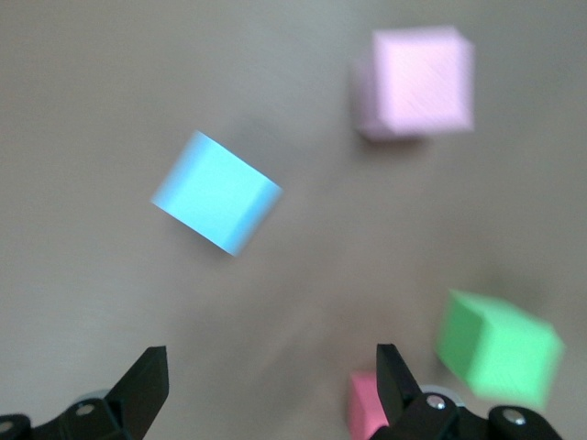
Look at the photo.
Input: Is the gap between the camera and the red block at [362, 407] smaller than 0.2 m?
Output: No
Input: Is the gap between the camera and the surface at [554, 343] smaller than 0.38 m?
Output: Yes
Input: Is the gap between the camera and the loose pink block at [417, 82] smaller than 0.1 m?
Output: No
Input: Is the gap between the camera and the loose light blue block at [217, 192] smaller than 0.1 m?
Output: No
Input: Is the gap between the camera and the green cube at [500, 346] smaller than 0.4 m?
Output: Yes
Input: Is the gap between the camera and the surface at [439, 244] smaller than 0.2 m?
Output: No
